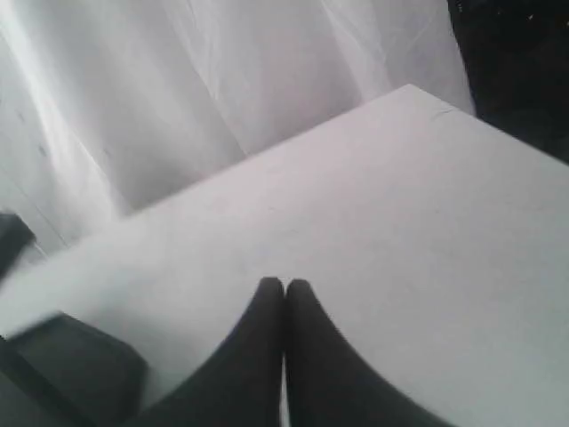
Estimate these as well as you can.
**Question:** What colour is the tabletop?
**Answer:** The tabletop is white.

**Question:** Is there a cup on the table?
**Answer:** No, there isn't.

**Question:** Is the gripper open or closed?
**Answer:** It looks closed.

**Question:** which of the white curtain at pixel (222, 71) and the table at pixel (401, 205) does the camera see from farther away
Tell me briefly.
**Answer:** It's the white curtain.

